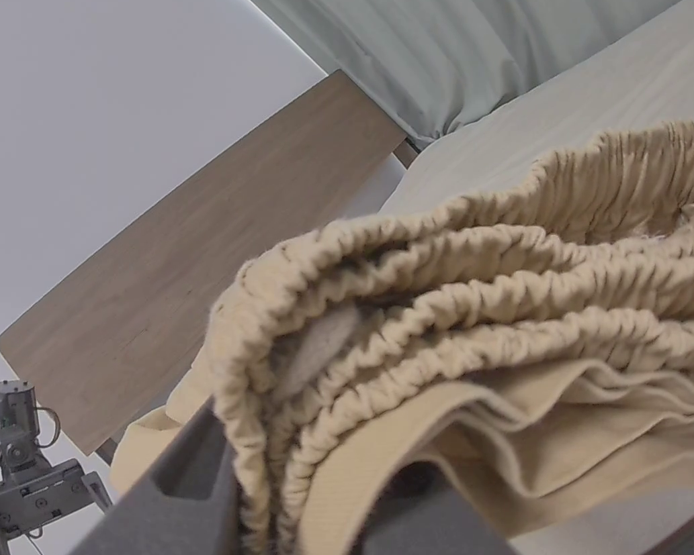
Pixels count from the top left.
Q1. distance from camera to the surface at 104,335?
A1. 78.9 cm

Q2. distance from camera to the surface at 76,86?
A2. 80.4 cm

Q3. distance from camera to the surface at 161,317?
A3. 86.1 cm

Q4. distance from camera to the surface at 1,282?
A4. 70.2 cm

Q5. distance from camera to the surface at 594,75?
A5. 63.3 cm

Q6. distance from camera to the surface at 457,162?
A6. 92.9 cm

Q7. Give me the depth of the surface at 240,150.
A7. 101.0 cm

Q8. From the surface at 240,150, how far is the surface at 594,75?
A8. 100.1 cm

